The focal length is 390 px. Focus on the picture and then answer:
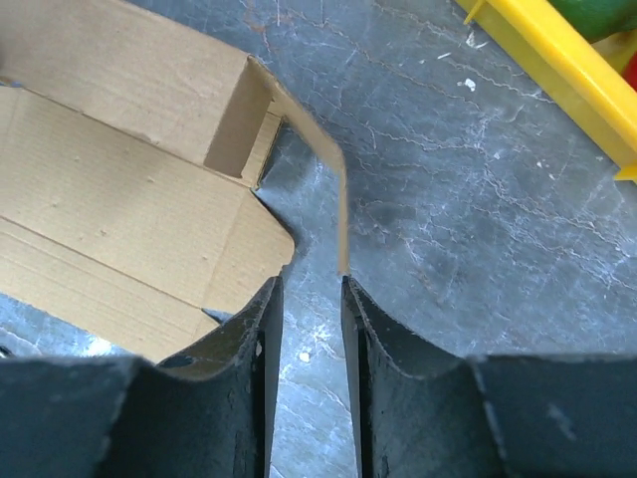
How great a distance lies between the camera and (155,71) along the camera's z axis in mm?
158

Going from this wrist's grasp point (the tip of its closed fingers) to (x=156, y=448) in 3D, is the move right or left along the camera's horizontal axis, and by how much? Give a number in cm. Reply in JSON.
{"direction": "left", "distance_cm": 1.6}

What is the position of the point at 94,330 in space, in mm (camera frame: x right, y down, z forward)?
(-161, 65, 279)

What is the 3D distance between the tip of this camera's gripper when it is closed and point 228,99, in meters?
0.08

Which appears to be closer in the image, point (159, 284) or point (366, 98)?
point (366, 98)

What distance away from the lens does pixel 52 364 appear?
0.03 m

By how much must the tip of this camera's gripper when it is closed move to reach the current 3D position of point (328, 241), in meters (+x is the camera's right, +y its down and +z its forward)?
(0.010, -0.017, 0.105)

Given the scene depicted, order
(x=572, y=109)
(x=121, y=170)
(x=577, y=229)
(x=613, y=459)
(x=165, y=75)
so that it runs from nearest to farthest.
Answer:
(x=613, y=459)
(x=165, y=75)
(x=572, y=109)
(x=577, y=229)
(x=121, y=170)

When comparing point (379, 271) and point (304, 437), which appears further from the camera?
point (304, 437)

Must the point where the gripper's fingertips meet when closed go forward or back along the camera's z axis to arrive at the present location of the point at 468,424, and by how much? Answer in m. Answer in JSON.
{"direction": "back", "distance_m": 0.106}

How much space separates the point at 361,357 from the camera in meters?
0.10

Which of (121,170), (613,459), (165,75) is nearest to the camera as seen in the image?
(613,459)

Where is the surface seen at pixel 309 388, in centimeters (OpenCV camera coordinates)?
(-0.5, 10.3, 26.9)

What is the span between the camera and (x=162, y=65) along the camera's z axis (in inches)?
6.18

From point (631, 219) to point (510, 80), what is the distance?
0.11 meters

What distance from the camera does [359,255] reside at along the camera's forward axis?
0.830 feet

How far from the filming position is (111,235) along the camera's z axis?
0.27m

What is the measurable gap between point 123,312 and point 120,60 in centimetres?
17.9

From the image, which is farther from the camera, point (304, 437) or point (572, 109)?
point (304, 437)

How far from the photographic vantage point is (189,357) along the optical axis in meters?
0.08

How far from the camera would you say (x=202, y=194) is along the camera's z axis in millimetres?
258

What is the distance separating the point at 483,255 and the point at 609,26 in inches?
5.17

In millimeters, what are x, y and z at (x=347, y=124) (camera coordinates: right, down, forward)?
(19, -72, 243)

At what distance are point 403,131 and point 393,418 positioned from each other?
0.20m

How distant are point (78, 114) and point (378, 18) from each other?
0.21 m

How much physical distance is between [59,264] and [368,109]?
240 millimetres

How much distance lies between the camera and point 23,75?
0.16 m
